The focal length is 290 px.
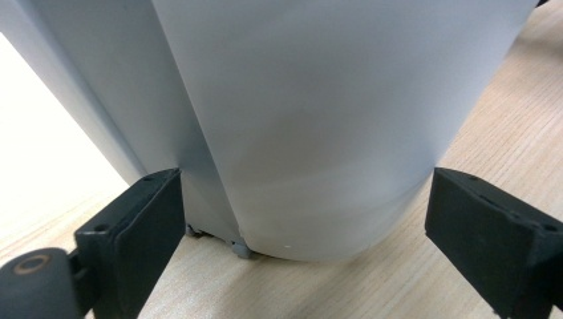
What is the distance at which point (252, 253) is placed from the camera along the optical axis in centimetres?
13.8

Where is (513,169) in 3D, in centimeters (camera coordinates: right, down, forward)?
(13.2, 0.6, 16.3)

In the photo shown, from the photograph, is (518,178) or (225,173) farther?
(518,178)

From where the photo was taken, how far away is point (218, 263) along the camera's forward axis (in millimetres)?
134

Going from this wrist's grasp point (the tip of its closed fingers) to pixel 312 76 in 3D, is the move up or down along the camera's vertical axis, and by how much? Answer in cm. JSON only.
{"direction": "up", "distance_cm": 2.4}

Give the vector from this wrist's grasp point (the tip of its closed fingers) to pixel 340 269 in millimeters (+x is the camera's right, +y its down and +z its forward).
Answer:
(17, 42, 17)

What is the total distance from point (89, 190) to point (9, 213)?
4.1cm

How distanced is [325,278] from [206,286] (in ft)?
0.175

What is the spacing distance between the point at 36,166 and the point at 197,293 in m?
0.142

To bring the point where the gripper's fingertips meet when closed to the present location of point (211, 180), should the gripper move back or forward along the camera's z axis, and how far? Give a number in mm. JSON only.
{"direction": "back", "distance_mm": 26}

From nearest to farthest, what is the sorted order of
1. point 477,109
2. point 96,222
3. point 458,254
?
point 96,222
point 458,254
point 477,109

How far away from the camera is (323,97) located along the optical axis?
63 millimetres

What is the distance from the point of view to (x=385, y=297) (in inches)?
4.78

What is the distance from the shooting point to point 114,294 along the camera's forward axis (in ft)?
0.197

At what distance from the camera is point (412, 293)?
0.122 meters

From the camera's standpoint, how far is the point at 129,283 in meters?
0.063

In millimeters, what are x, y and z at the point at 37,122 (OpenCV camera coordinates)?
(-182, -27, 213)

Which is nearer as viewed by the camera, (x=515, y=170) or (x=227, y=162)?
(x=227, y=162)

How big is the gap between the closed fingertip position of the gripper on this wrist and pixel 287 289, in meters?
0.051

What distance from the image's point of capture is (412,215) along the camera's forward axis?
0.146m

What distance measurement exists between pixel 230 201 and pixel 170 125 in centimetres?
3.1

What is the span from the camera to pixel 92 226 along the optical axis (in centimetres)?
5.9

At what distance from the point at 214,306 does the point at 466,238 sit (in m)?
0.100

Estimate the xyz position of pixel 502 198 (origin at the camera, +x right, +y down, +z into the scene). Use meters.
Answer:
(0.055, 0.010, 0.071)

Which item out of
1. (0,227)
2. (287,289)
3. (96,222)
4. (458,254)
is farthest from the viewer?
(0,227)

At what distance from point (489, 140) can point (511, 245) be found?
0.143m

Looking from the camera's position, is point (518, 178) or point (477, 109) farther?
point (477, 109)
